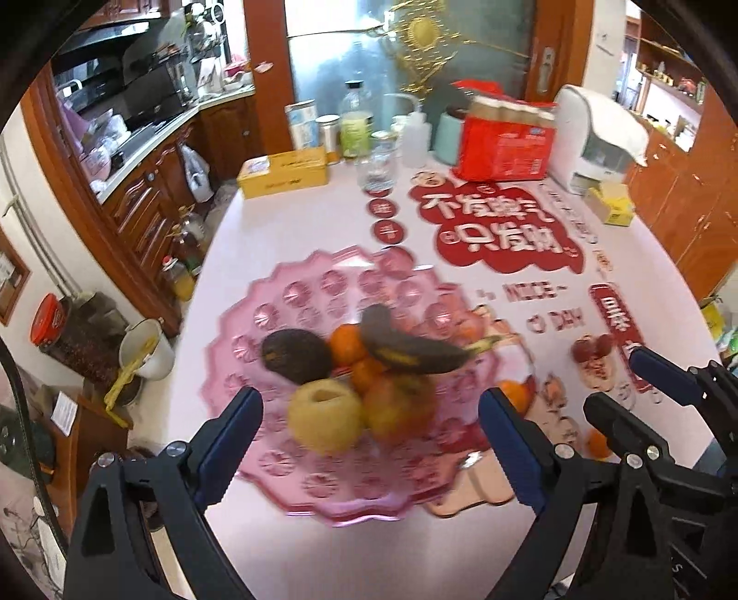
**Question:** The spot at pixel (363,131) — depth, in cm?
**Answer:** Approx. 50.5 cm

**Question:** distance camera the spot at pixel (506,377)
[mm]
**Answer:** Approx. 298 mm

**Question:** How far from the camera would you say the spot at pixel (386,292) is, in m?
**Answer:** Approx. 0.320 m

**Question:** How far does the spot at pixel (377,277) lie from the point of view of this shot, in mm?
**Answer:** Approx. 320 mm

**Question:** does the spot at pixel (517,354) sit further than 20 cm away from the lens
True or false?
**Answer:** True

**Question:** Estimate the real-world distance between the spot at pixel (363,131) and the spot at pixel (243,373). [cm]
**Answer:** Approx. 51.5 cm

